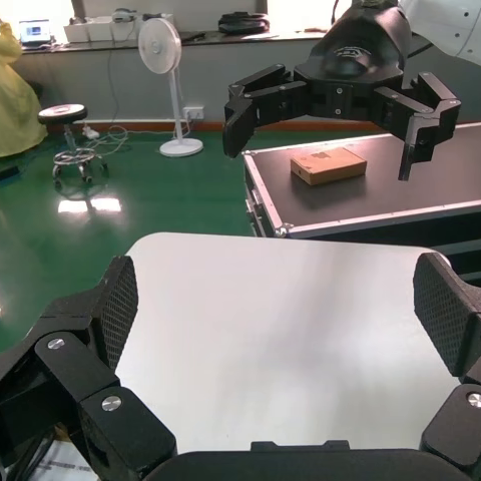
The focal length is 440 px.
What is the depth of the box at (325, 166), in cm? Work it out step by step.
Actual size ≈ 26.2 cm
Endpoints: (292, 173), (362, 159)
Size in the image = √((362 − 292)² + (173 − 159)²) = 71 px
Distance = focal length × actual size / size in the image = 440 × 26.2 / 71 = 162.4 cm
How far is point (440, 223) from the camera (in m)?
1.418
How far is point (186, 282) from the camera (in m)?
0.728
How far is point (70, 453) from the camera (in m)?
0.478
